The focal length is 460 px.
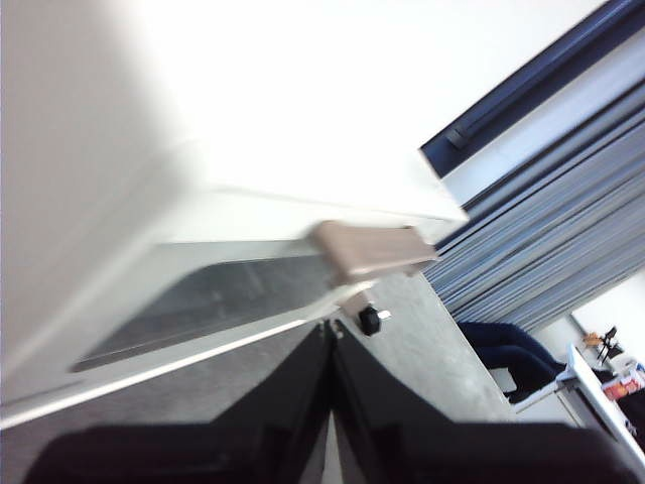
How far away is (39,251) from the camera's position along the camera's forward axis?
0.126 m

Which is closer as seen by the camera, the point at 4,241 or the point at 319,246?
the point at 4,241

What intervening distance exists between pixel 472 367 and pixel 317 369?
84.0cm

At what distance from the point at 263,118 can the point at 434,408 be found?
0.403 ft

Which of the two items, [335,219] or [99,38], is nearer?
[99,38]

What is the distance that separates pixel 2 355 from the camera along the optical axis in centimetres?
15.3

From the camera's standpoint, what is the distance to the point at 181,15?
0.167 m

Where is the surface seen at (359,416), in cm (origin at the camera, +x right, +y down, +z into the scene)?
(0.5, 3.1, 8.1)

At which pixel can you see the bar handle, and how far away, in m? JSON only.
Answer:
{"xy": [368, 251], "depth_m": 0.215}

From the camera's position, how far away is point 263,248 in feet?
0.615

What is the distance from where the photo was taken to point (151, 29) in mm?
139

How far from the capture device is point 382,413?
81 mm

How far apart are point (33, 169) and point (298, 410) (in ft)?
0.328

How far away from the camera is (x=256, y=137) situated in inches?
6.09

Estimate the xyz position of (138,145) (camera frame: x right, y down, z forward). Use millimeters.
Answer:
(-46, -23, 110)

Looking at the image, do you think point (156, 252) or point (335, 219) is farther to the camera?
point (335, 219)

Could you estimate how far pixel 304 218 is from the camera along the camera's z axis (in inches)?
7.16

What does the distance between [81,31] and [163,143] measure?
0.039m
